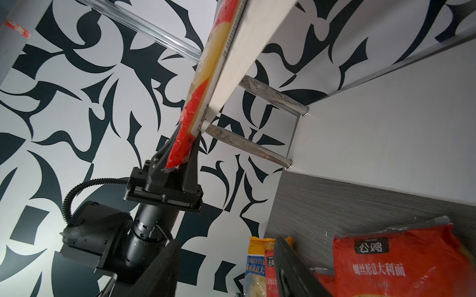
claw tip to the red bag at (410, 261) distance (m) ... 0.27
